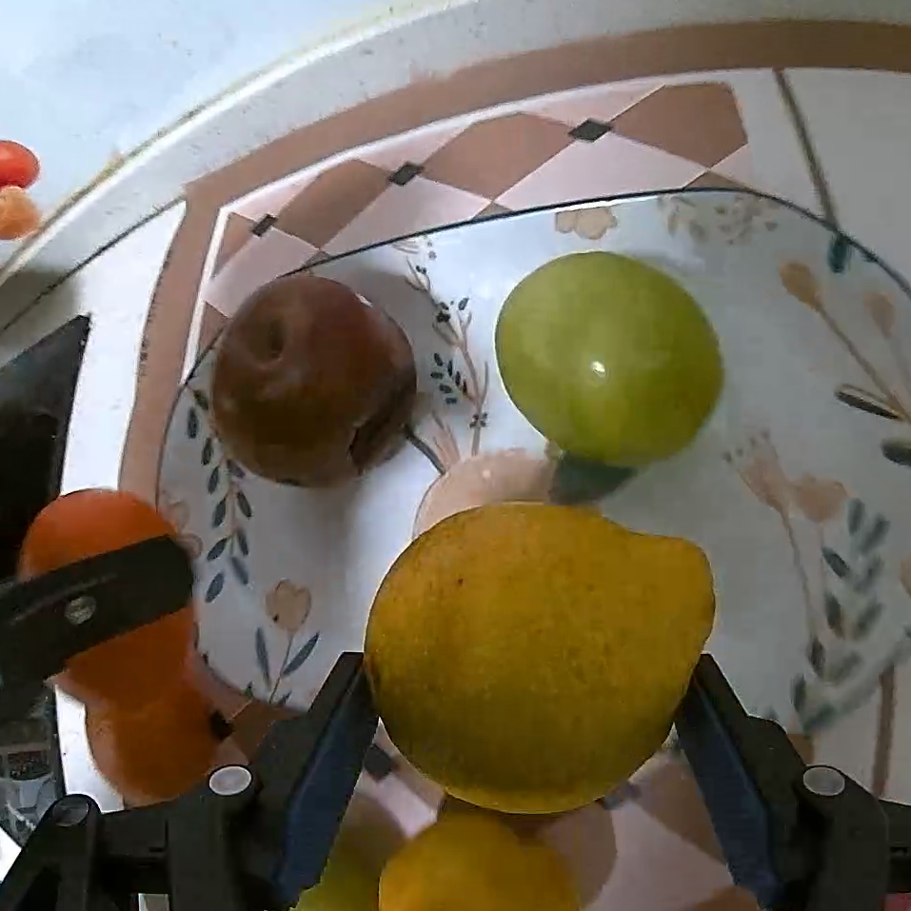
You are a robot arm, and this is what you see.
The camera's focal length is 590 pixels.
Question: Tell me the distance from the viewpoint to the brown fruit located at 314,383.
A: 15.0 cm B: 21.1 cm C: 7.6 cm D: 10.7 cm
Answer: A: 15.0 cm

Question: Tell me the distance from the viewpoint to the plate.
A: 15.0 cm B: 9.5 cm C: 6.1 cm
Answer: A: 15.0 cm

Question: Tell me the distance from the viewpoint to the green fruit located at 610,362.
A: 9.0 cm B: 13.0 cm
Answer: B: 13.0 cm

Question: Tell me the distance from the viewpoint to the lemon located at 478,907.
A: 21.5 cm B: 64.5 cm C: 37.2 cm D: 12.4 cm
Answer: D: 12.4 cm

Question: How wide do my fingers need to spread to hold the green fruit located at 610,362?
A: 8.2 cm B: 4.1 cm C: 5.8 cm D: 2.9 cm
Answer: C: 5.8 cm

